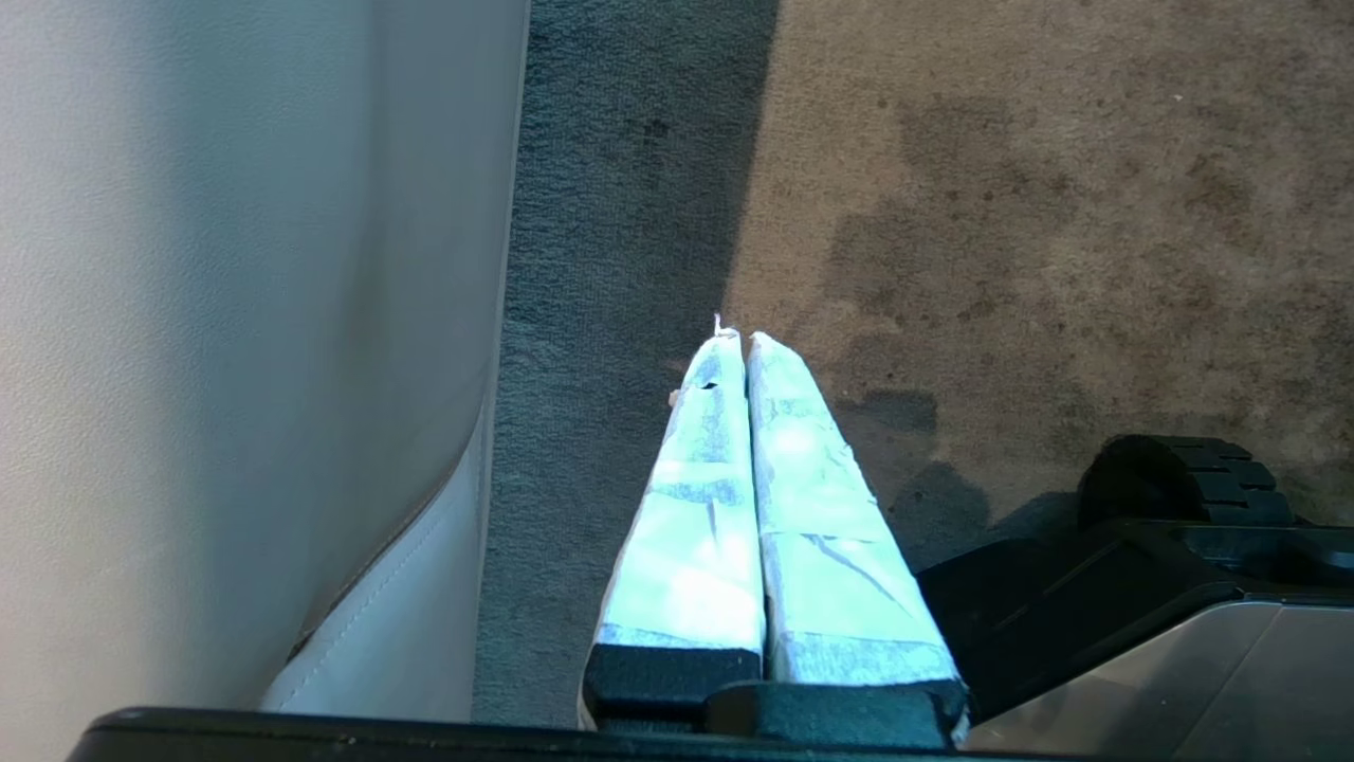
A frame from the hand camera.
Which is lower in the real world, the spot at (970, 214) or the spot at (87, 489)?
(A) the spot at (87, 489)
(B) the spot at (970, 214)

(B) the spot at (970, 214)

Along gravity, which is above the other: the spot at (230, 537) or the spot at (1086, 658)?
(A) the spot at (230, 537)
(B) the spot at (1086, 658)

(A) the spot at (230, 537)

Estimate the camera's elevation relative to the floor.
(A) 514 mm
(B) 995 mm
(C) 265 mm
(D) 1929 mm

(A) 514 mm

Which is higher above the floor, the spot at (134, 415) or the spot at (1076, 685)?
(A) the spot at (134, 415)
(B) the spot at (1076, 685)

(A) the spot at (134, 415)

